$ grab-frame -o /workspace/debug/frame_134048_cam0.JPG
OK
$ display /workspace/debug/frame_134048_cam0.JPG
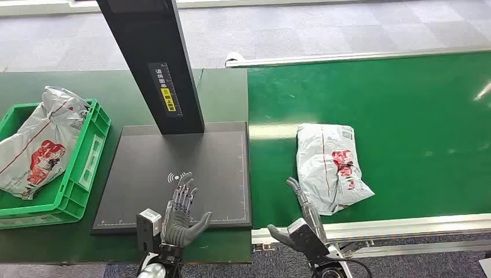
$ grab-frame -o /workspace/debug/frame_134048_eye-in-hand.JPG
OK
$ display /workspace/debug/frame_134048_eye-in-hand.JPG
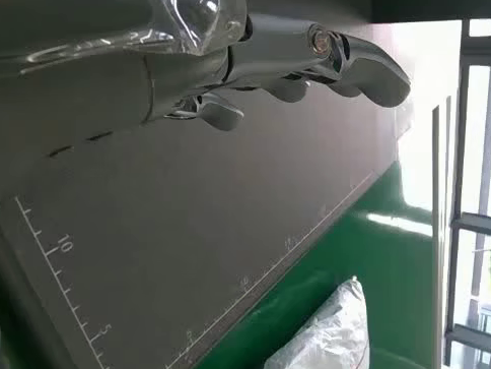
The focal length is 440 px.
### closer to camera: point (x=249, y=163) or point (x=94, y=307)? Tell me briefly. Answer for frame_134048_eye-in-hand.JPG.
In the comparison between point (x=249, y=163) and point (x=94, y=307), the closer to the camera is point (x=94, y=307).

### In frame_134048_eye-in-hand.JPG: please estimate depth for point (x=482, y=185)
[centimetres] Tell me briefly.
The camera sees point (x=482, y=185) at a depth of 294.3 cm.

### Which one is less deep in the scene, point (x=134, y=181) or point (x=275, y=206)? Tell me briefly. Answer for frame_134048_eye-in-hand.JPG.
Out of point (x=134, y=181) and point (x=275, y=206), closest to the camera is point (x=134, y=181).

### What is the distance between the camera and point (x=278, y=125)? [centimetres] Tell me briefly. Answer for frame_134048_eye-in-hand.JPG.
Seen from the camera, point (x=278, y=125) lies at a depth of 29.1 cm.

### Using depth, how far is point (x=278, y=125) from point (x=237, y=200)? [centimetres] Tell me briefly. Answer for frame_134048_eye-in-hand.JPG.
In the real scene, point (x=278, y=125) and point (x=237, y=200) are separated by 5.9 cm, point to point.

